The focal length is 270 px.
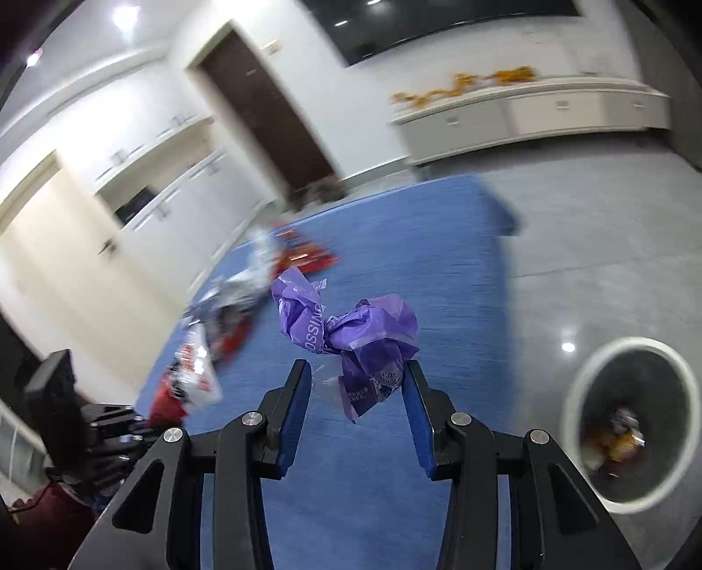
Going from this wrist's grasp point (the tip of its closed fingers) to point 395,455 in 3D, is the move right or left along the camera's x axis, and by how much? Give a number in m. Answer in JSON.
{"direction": "right", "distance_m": 0.021}

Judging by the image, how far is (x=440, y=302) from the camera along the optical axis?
0.198 metres

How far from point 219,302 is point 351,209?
236 mm

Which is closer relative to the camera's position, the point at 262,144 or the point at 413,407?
the point at 413,407

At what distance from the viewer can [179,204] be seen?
183.6 cm

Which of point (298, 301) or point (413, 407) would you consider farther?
point (298, 301)

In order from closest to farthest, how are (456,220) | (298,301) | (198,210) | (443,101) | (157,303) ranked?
(298,301)
(456,220)
(443,101)
(157,303)
(198,210)

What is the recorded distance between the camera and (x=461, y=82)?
1.034m

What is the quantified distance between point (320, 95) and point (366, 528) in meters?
1.974

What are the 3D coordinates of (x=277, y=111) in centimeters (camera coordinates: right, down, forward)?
(-77.4, -181.8, 208.4)

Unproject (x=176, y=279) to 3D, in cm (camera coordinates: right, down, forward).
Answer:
(-144.7, -15.4, 181.7)

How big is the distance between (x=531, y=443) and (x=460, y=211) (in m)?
0.253

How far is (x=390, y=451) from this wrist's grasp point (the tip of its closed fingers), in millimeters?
56

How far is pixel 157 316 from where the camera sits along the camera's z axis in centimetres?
174.9

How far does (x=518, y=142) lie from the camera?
1.248m

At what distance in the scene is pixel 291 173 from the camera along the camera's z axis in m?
2.653

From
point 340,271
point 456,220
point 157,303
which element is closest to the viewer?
point 456,220

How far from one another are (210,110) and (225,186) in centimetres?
88.0

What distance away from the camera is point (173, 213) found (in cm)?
178.0

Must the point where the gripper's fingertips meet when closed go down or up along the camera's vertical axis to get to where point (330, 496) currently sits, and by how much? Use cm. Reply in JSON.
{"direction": "down", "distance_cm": 8.4}

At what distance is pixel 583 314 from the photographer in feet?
1.686

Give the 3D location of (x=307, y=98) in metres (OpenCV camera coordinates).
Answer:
(-0.334, -1.352, 1.441)

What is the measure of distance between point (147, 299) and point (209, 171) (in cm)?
130.3

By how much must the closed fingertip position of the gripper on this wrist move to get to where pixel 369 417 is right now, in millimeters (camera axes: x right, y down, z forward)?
(7, 40, 31)

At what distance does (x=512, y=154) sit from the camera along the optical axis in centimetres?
119.6

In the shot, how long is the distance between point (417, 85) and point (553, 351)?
1549 millimetres
